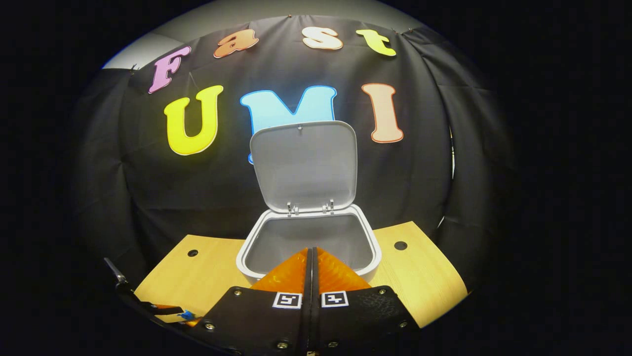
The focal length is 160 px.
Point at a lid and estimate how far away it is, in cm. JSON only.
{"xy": [303, 152], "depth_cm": 26.7}
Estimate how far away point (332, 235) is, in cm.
34.2
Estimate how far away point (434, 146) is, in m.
0.565
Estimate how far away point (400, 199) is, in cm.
65.1
